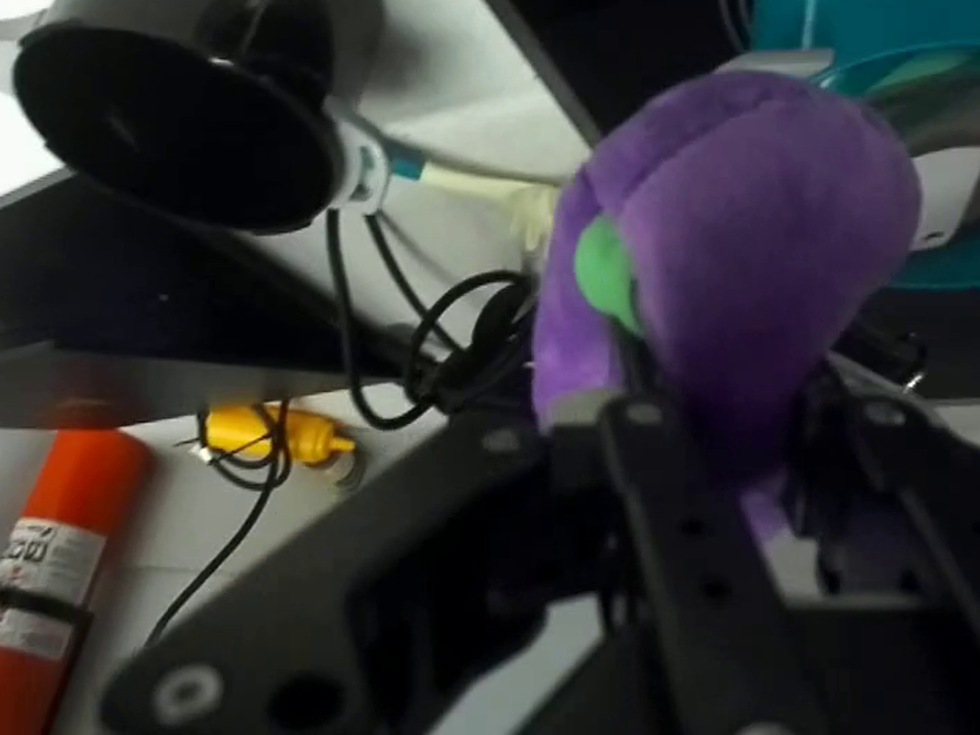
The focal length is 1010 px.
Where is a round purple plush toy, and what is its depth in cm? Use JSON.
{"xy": [750, 182], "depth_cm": 13.5}
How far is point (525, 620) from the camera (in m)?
0.122
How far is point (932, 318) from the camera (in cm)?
50.6
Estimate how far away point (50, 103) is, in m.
0.361
